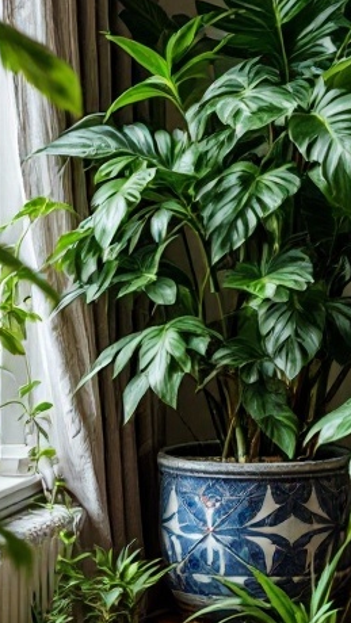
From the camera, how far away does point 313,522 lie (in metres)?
3.15

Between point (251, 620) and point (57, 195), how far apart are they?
3.16 ft

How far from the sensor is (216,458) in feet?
10.9

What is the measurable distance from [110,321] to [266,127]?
0.54 metres

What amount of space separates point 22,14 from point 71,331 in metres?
0.64

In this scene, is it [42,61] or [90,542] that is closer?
[42,61]

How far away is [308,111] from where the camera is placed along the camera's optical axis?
3.01 meters

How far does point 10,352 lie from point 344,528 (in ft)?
2.66

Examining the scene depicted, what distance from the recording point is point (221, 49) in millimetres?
3383

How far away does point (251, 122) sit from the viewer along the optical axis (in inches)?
115

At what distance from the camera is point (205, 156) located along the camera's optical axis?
3.03m

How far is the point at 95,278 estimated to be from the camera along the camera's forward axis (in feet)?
10.2

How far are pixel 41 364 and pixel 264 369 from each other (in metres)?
0.47

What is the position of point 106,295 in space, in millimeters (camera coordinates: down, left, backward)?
(-33, 147, -3301)

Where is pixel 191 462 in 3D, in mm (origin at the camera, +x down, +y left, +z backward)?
(309, -33, -3170)

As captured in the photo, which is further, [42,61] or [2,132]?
[2,132]

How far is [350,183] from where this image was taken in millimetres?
2840

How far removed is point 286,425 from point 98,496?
1.36ft

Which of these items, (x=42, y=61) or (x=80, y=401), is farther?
(x=80, y=401)

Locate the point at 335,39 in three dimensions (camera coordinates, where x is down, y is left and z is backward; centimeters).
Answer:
(-61, -36, -348)

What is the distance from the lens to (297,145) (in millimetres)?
2931
